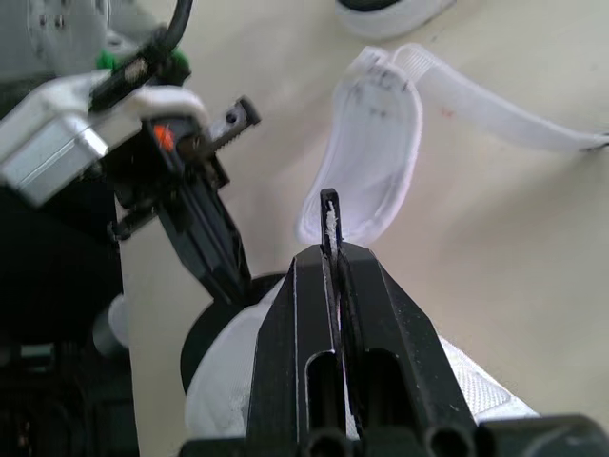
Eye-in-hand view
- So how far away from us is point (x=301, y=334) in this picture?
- 6.4cm
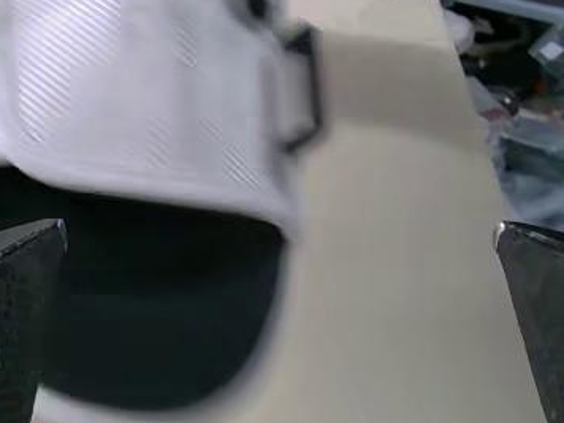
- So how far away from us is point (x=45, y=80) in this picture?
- 12.8cm
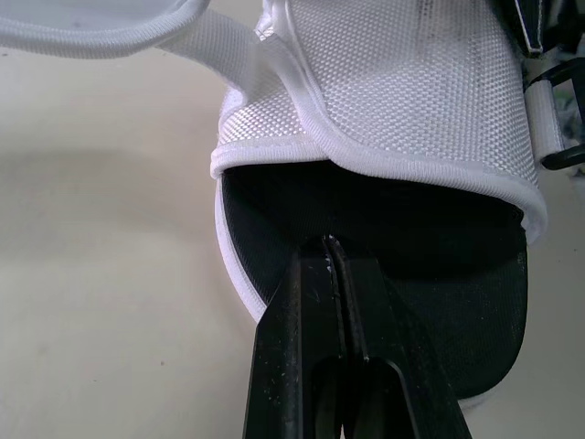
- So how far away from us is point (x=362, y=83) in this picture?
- 9.2cm
